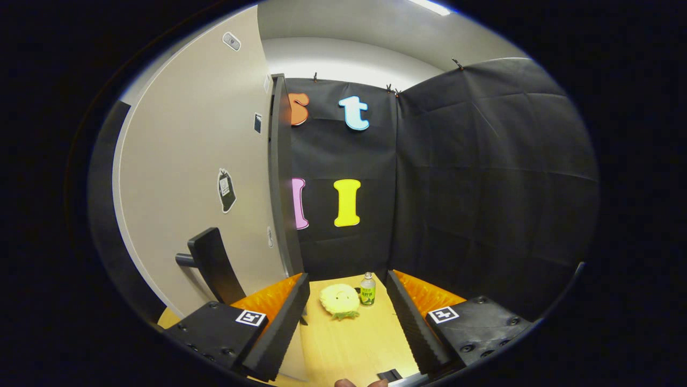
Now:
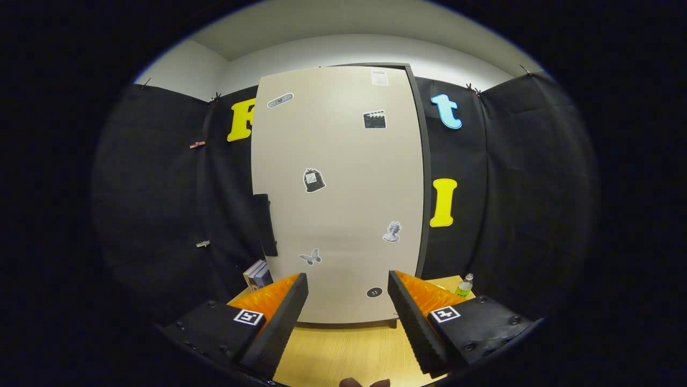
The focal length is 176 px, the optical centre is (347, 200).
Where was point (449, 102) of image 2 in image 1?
[359, 104]
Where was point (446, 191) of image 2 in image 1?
[348, 191]
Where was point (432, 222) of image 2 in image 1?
[337, 222]
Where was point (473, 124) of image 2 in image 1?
[383, 125]
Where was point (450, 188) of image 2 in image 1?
[353, 188]
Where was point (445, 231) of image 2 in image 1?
[351, 231]
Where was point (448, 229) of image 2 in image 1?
[354, 228]
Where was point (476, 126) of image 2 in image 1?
[388, 126]
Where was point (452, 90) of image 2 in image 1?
[367, 91]
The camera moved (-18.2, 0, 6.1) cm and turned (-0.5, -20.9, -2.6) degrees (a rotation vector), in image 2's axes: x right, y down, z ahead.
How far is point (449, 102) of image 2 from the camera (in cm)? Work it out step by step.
Match in image 1: (359, 104)
Lens distortion: too large to triangulate
Depth by eye ≈ 76.4 cm
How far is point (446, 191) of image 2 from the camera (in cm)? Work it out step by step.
Match in image 1: (348, 191)
Lens distortion: too large to triangulate
Depth by eye ≈ 86.5 cm
